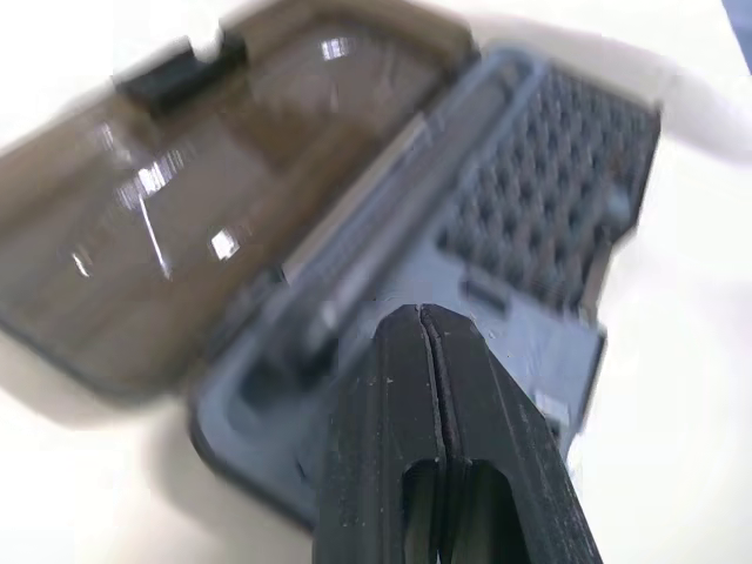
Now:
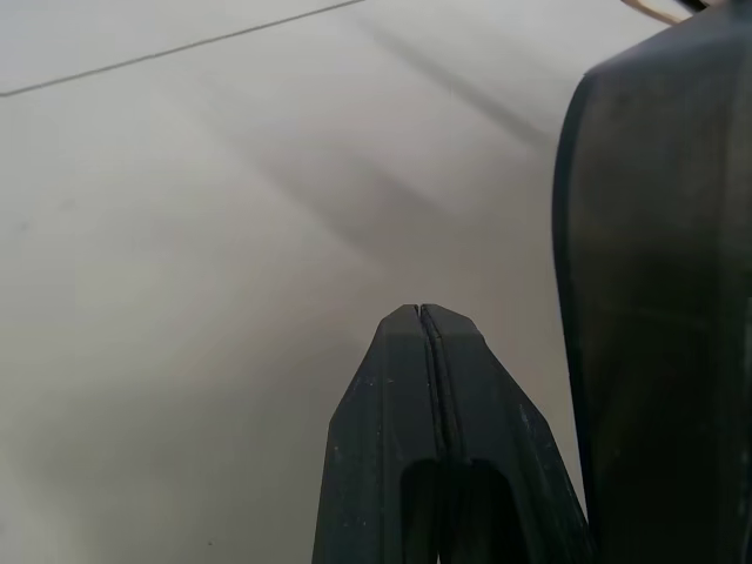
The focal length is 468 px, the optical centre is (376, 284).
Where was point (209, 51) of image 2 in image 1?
out of view
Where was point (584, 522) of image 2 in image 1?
on the gripper
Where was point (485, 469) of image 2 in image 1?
on the gripper
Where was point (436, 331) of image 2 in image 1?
on the gripper
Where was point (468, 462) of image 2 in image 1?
on the gripper
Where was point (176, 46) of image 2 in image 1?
out of view
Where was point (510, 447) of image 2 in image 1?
on the gripper
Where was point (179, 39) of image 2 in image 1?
out of view
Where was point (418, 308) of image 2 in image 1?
on the gripper
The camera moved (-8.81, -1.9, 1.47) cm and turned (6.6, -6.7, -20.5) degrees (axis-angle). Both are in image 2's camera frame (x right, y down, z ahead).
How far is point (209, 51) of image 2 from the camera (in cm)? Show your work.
Same point in image 1: out of view, so can't triangulate
Depth ≈ 17.6 cm
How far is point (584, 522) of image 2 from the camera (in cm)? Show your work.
Same point in image 1: it moves with the camera, so can't triangulate
Depth ≈ 5.7 cm
